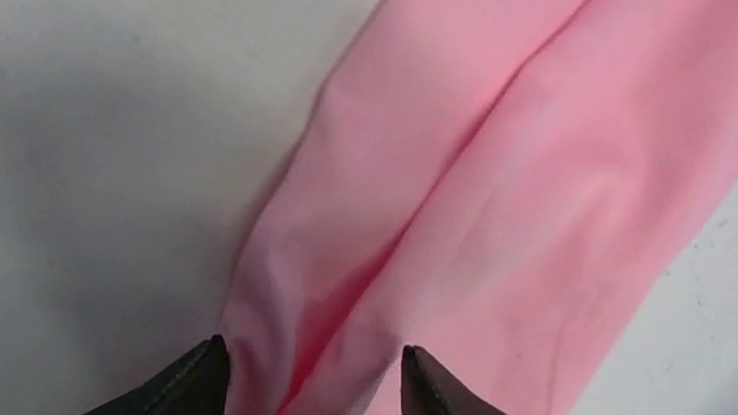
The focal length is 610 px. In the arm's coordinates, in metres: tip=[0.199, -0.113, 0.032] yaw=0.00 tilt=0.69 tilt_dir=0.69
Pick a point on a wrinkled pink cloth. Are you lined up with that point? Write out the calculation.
Wrinkled pink cloth: at (568, 75)
Going straight down, the gripper lands at: (274, 320)
Offset right in the image ≈ 0.100 m
Offset up in the image ≈ 0.057 m
Image right, in the arm's axes = (cos(yaw), sin(yaw)) = (cos(0.00), sin(0.00)) = (1.000, 0.000)
Image up, in the arm's axes = (-sin(yaw), cos(yaw)) = (0.000, 1.000)
Move = offset right × image right + offset up × image up = 0.100 × (1.000, 0.000) + 0.057 × (0.000, 1.000) = (0.100, 0.057) m
Goal = tip + move = (0.199, -0.113) + (0.100, 0.057) = (0.299, -0.056) m
Length of the move = √(0.100² + 0.057²) = 0.115 m
Lined up (within 0.02 m)? 0.115 ≥ 0.02, so no
